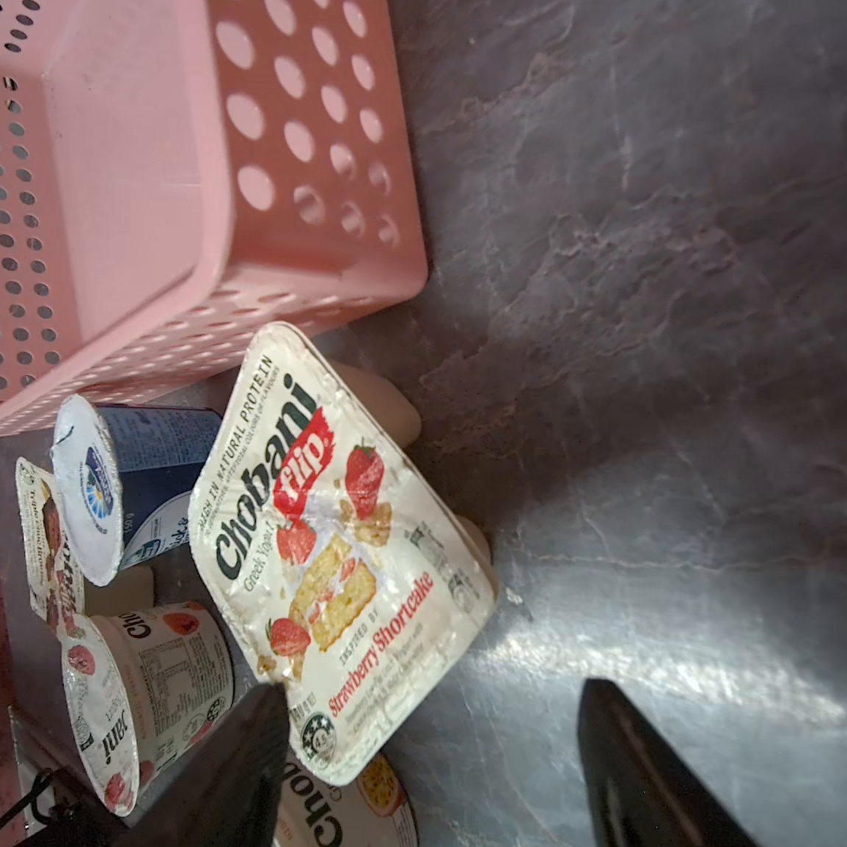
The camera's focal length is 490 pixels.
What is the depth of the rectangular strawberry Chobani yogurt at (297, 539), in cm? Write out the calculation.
Physical span ≈ 10.6 cm
Edges: (217, 439), (424, 696)
Apparent span = sqrt((424 - 217)^2 + (696 - 439)^2) = 330 px
Distance from the camera = focal length * physical span / apparent span = 490 * 10.6 / 330 = 15.7 cm
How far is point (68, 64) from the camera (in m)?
0.323
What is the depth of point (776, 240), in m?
0.108
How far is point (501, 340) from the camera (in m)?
0.151
